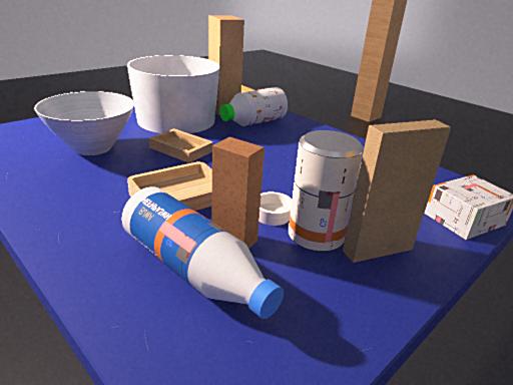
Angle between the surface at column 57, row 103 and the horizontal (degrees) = 67
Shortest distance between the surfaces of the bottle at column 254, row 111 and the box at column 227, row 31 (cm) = 2.5
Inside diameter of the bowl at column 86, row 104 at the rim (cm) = 13.7
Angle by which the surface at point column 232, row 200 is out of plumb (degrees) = 0
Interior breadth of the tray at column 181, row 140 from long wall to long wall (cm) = 4.5
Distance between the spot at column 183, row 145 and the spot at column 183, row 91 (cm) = 9.5
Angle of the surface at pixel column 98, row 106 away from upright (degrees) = 28
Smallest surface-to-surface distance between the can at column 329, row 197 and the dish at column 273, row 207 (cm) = 0.7
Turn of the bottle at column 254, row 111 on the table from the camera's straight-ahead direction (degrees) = 49
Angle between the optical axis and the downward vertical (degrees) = 60
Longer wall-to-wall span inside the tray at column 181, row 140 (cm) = 7.5
